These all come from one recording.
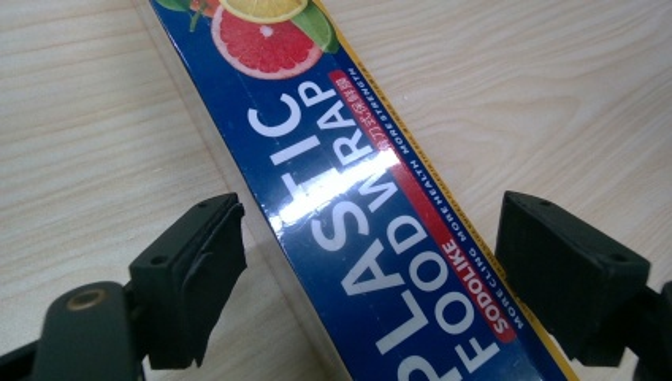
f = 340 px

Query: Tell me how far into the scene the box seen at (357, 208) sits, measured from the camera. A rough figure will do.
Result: 9cm
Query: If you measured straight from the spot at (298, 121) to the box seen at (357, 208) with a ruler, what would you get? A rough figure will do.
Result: 3cm
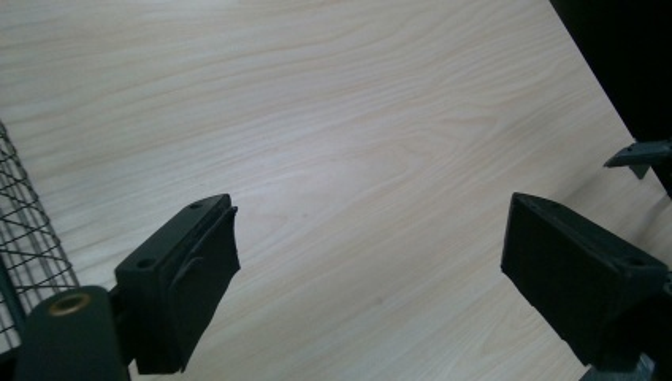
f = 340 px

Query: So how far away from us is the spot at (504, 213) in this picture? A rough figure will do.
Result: 32cm
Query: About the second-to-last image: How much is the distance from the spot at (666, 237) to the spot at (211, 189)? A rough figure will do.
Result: 23cm
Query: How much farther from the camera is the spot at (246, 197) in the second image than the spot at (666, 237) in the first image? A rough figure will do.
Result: 7cm
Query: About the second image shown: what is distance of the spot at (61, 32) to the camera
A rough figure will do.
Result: 23cm
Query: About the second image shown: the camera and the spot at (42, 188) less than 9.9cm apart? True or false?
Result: false
